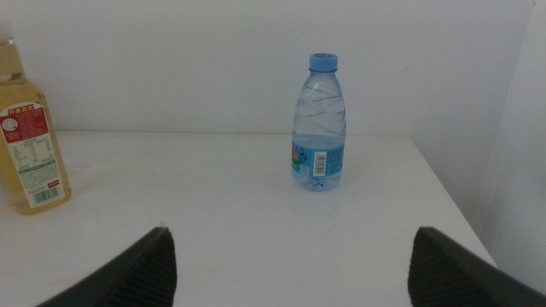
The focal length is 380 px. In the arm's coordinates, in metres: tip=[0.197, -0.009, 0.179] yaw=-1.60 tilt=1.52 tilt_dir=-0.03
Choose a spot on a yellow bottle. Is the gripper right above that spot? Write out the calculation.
Yellow bottle: at (31, 146)
Where the gripper would land: below the picture
Gap right in the picture ≈ -0.263 m
Gap up in the picture ≈ 0.280 m
Picture right, in the arm's axes = (cos(yaw), sin(yaw)) = (cos(-1.60), sin(-1.60)) = (-0.029, -1.000)
Picture up, in the arm's axes = (-sin(yaw), cos(yaw)) = (1.000, -0.029)
Move = gap right × picture right + gap up × picture up = -0.263 × (-0.029, -1.000) + 0.280 × (1.000, -0.029) = (0.288, 0.255) m
Goal = tip + move = (0.197, -0.009) + (0.288, 0.255) = (0.485, 0.246) m
Length of the move = √(0.288² + 0.255²) = 0.385 m
Lined up (within 0.02 m)? 0.385 ≥ 0.02, so no
